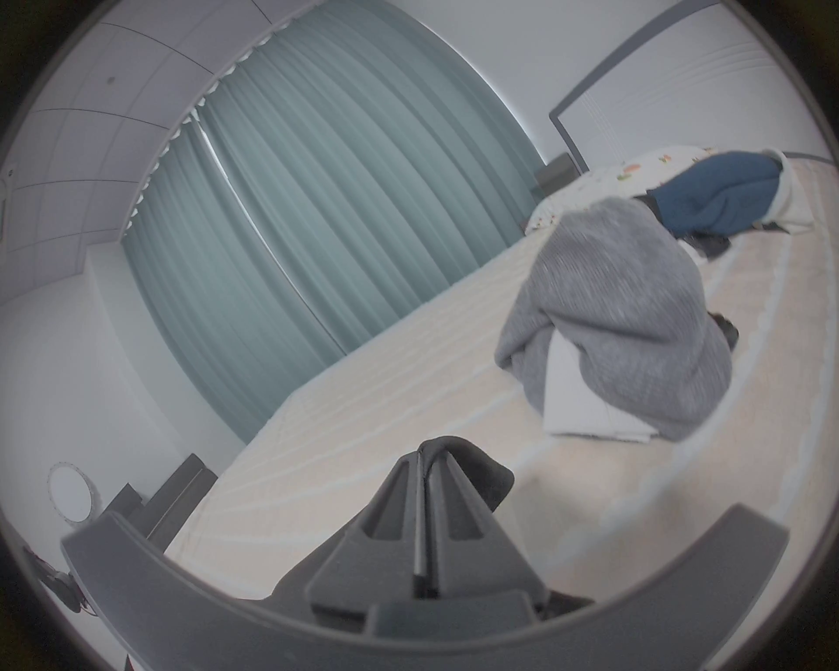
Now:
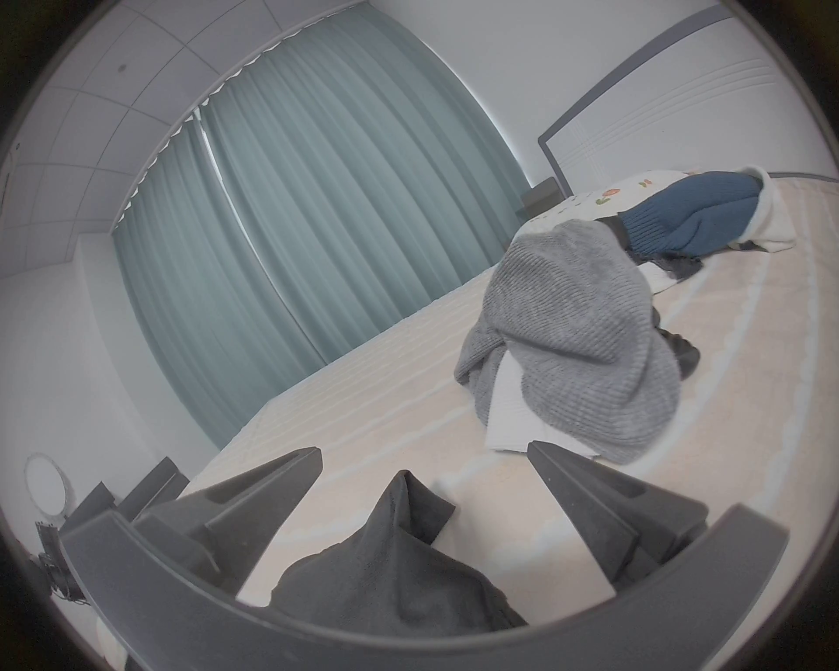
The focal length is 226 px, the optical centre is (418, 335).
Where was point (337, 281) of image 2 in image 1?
[352, 270]
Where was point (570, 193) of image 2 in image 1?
[586, 168]
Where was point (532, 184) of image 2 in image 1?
[546, 160]
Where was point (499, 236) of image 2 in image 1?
[514, 216]
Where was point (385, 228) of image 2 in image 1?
[398, 213]
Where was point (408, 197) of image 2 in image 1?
[420, 180]
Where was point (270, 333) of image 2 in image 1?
[289, 326]
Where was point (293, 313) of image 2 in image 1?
[310, 305]
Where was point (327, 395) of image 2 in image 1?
[355, 385]
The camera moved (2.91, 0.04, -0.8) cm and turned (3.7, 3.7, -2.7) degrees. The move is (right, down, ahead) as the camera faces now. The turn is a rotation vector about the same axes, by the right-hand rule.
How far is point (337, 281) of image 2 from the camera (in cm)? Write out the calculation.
Match in image 1: (352, 270)
Lens distortion: small
With the camera's turn undone = (352, 270) rotated by (-3.7, -3.7, 2.7) degrees = (340, 281)
Disparity in x = 340 - 337 = 3 px, too small to triangulate
Depth by eye ≈ 126.6 cm
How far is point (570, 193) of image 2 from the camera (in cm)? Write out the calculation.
Match in image 1: (586, 168)
Lens distortion: too large to triangulate
Depth by eye ≈ 90.0 cm
